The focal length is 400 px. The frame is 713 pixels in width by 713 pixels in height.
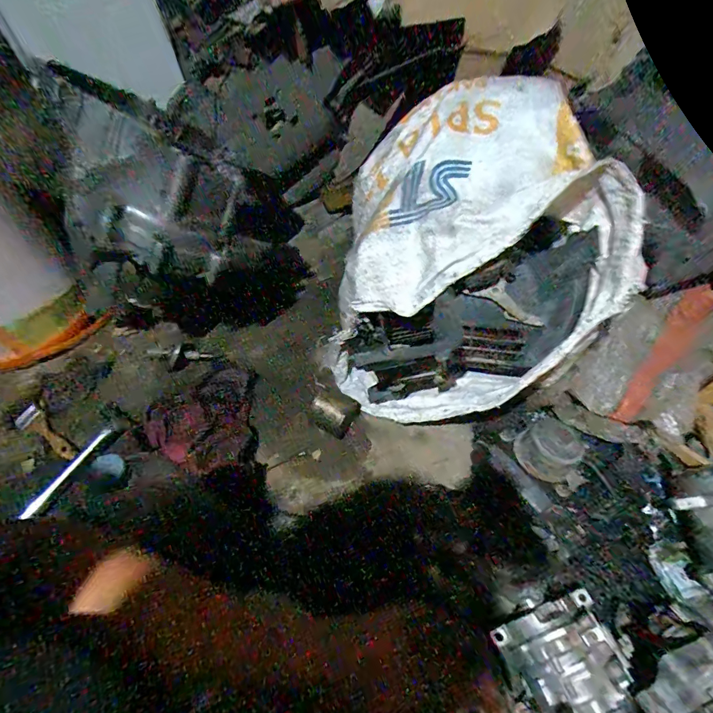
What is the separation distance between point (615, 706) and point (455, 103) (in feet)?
2.552

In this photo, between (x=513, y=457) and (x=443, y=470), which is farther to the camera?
(x=443, y=470)

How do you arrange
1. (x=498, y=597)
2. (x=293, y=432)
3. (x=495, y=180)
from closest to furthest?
1. (x=498, y=597)
2. (x=495, y=180)
3. (x=293, y=432)

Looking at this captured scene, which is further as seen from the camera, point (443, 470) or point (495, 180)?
point (443, 470)

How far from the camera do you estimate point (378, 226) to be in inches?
23.71

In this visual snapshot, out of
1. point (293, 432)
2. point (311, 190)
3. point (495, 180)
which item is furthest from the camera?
point (293, 432)

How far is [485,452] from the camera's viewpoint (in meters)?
0.602

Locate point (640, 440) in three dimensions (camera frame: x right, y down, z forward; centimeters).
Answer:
(39.8, 11.7, 56.5)

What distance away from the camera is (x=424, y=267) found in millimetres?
577

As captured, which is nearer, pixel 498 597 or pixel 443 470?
pixel 498 597

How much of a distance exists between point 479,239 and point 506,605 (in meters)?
0.476

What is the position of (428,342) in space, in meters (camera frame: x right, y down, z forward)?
(0.113, -0.021, 0.632)

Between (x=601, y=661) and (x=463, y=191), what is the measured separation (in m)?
0.605

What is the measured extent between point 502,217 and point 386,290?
185 mm

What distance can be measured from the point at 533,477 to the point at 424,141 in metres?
0.525

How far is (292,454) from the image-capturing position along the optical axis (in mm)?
689

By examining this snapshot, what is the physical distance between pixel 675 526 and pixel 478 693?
35.7 cm

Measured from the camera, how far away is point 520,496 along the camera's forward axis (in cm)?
56.3

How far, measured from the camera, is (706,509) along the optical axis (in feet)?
1.631

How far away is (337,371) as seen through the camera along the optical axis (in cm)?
68.6

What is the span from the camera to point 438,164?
1.980 feet

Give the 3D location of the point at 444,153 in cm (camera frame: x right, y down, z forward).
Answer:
(13.2, -30.4, 60.7)

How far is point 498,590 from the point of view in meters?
0.529
